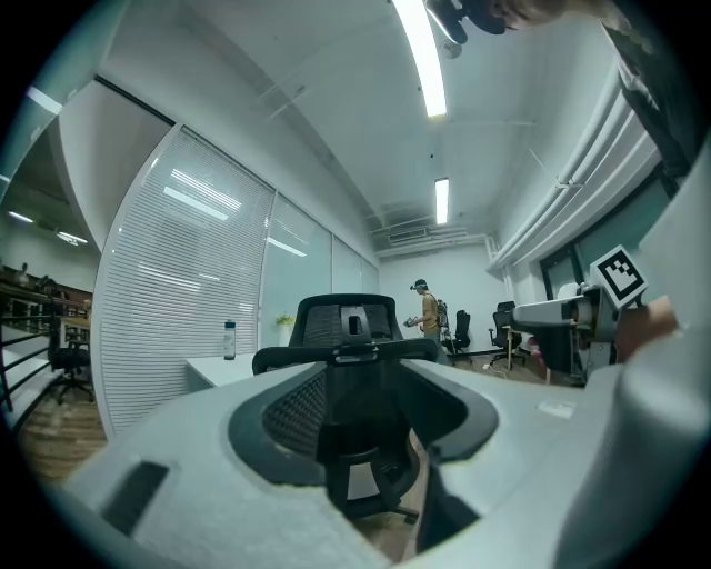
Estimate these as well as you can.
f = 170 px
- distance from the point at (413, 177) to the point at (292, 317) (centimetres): 281
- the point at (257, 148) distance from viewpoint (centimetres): 124
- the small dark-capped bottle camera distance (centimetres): 88
